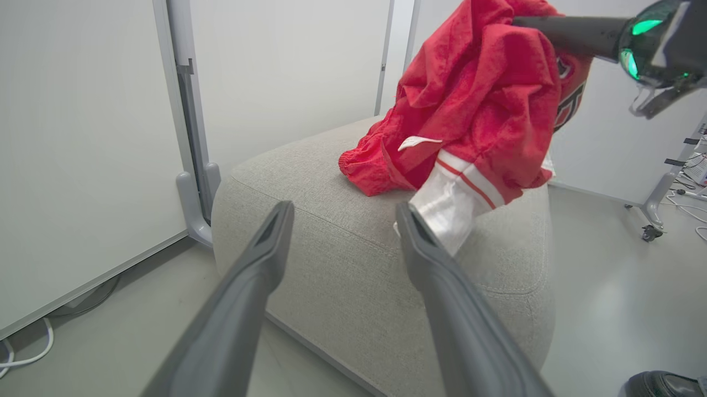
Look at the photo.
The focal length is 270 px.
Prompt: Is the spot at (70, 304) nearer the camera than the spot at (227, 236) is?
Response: no

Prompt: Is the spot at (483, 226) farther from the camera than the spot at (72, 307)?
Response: no

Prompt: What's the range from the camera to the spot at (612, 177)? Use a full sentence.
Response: From the viewpoint of this photo, the spot at (612, 177) is 121.3 cm away.

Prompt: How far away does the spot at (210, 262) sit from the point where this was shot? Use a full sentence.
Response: The distance from the camera to the spot at (210, 262) comes out to 72.8 cm.

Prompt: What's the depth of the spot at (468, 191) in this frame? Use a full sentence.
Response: The camera is separated from the spot at (468, 191) by 20.8 cm.

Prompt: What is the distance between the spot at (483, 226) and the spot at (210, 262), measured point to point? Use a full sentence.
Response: The spot at (483, 226) and the spot at (210, 262) sit about 69.1 cm from each other.

